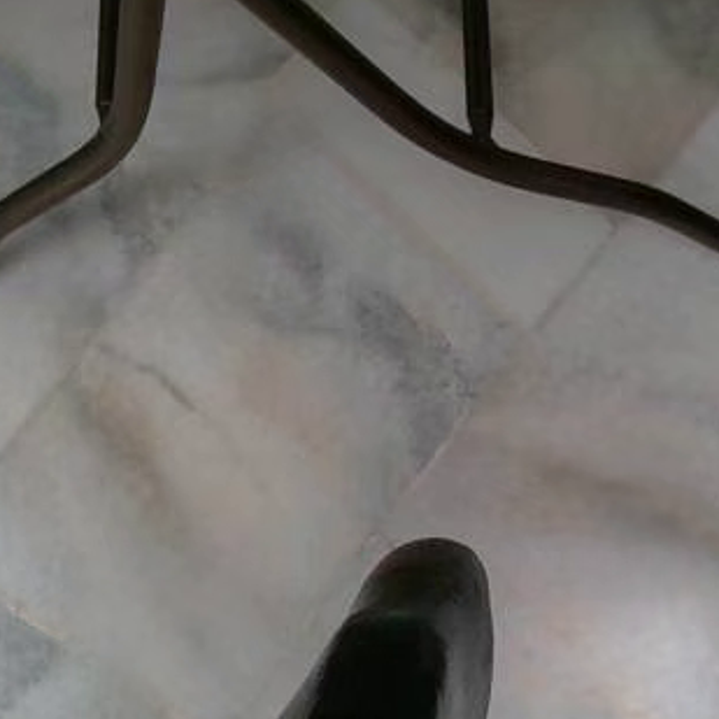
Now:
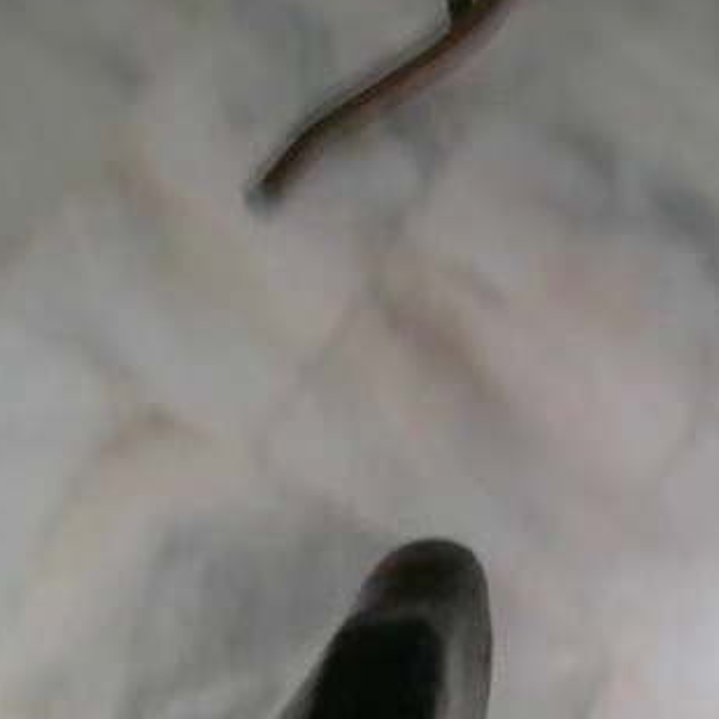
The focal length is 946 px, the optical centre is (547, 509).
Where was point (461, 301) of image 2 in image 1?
[152, 401]
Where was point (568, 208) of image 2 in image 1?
[270, 310]
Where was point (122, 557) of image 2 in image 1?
out of view
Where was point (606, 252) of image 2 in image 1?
[300, 359]
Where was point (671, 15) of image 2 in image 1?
hidden
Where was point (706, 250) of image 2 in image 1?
[399, 362]
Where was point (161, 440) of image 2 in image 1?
out of view
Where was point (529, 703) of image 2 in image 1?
out of view
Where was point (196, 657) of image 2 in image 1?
out of view
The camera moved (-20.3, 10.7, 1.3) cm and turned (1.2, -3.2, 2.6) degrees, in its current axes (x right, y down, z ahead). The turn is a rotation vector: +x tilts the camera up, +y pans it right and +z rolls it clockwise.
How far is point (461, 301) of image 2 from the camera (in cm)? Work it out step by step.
In image 1: (152, 401)
Lens distortion: small
Without the rotation = (152, 401) rotated by (-1.2, 3.2, -2.6) degrees = (209, 440)
Parallax in x = 209 − 461 = -252 px
Pixels from centre = 209 − 547 = -338 px
Depth = (focal length × move right − pixels from centre × move ahead) ÷ parallax = (946 × (-20.3) − (-338) × 1.3) ÷ (-252) = (-19203.8 − (-439.4)) ÷ (-252) = -18764.4 ÷ (-252) = 74.5 cm
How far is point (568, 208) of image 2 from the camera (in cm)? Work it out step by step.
In image 1: (270, 310)
Lens distortion: small
Without the rotation = (270, 310) rotated by (-1.2, 3.2, -2.6) degrees = (319, 345)
Parallax in x = 319 − 568 = -249 px
Pixels from centre = 319 − 547 = -228 px
Depth = (focal length × move right − pixels from centre × move ahead) ÷ parallax = (946 × (-20.3) − (-228) × 1.3) ÷ (-249) = (-19203.8 − (-296.4)) ÷ (-249) = -18907.4 ÷ (-249) = 75.9 cm
